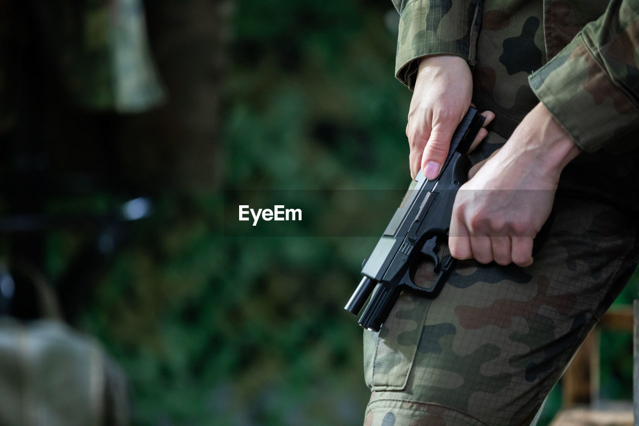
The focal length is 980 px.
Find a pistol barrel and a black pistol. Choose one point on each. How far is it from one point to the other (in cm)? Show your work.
Pistol barrel: at (360, 295), depth ~ 80.2 cm
Black pistol: at (415, 233), depth ~ 79.5 cm
Gap in the image plane ~ 6.8 cm
Depth gap = 80.2 - 79.5 = 0.7 cm
Straight-line distance = sqrt(gap in the image plane**2 + depth gap**2) = sqrt(6.8**2 + 0.7**2) = 6.8 cm
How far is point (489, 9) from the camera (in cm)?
80.1
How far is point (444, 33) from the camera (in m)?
0.799
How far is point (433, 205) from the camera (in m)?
0.796
